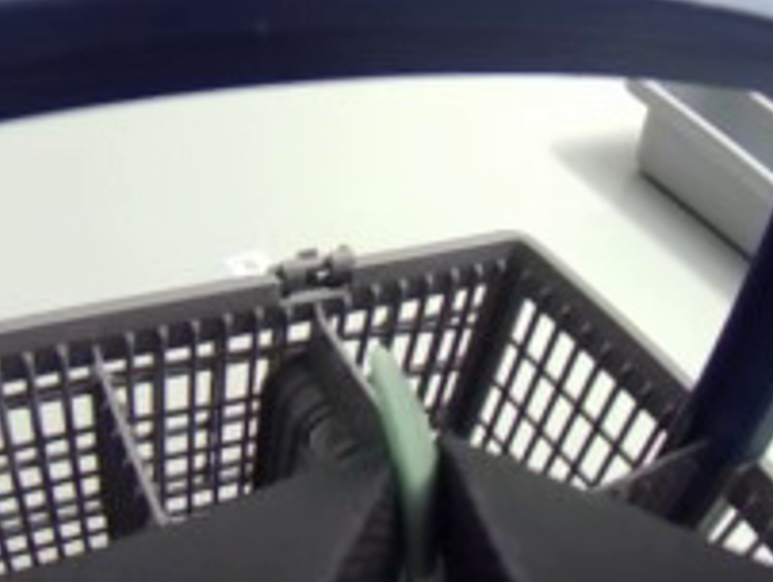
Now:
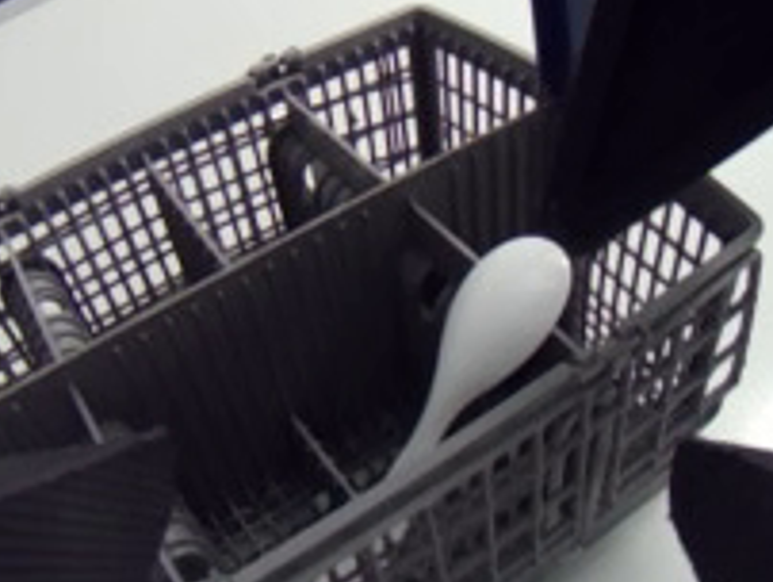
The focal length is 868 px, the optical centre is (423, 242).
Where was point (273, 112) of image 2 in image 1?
[291, 332]
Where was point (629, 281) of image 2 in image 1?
out of view
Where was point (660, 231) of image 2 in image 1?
out of view
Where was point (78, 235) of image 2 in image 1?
out of view
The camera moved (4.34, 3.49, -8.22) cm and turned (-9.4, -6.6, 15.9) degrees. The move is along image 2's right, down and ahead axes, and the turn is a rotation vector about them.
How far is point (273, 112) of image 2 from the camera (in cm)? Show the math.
Same point in image 1: (291, 332)
Lens distortion: small
With the camera's turn undone = (291, 332) rotated by (9.4, 6.6, -15.9) degrees = (401, 209)
Disparity in x = 401 - 273 = 128 px
Pixels from centre = 401 - 423 = -22 px
Depth = (focal length · move right - pixels from centre · move ahead) / disparity = (868 · 4.34 - (-22) · (-8.22)) / 128 = (3767.12 - 180.84) / 128 = 3586.28 / 128 = 28.0 cm
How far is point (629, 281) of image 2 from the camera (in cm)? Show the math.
Same point in image 1: out of view, so can't triangulate
Depth ≈ 27.2 cm
